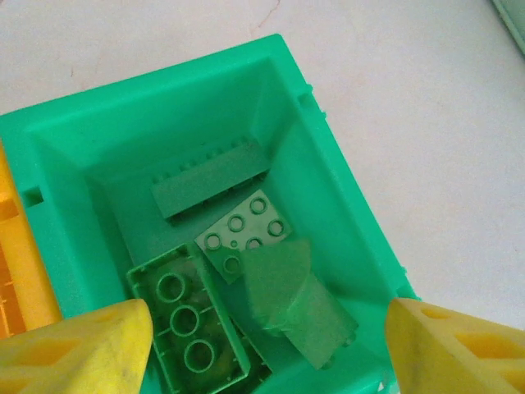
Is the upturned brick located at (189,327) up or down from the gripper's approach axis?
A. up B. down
B
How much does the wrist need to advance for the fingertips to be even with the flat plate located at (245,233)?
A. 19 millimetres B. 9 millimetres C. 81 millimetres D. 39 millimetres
C
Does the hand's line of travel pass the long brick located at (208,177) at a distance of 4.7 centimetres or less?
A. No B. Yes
B
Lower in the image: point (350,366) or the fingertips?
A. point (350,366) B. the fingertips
A
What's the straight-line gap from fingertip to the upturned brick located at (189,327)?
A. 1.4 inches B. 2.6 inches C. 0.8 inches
B
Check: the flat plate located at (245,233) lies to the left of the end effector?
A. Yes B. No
A
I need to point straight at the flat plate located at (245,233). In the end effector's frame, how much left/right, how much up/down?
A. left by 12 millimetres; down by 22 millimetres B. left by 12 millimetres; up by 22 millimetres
A
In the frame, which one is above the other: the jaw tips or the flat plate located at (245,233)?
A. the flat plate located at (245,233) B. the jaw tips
A
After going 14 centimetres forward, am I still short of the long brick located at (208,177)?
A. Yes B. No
B
